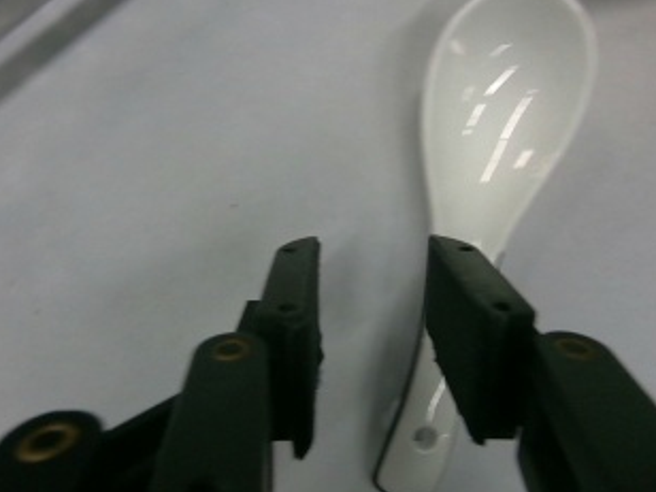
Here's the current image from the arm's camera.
### Estimate, in the real 3D scene, the distance from the spot at x=554, y=246 to the white ceramic spoon at x=507, y=105.
Estimated: 46 mm.

### Estimate, in the real 3D scene, the distance from the spot at x=216, y=111 to the spot at x=326, y=324.
Estimated: 66 mm.

### Estimate, in the real 3D scene, the distance from the spot at x=559, y=369 to the spot at x=269, y=354.
Estimated: 41 mm.

### Estimate, in the real 3D scene, the distance from the spot at x=525, y=275 to the spot at x=52, y=35.
Estimated: 146 mm.

### between the white ceramic spoon at x=507, y=105 and the spot at x=559, y=369 which is further from camera
The white ceramic spoon at x=507, y=105 is the farther one.

### What's the z-distance of the spot at x=326, y=324 from the camera?
Roughly 126 mm from the viewpoint.

### Check whether the distance from the camera to the spot at x=554, y=246 exceeds 74 mm.
yes

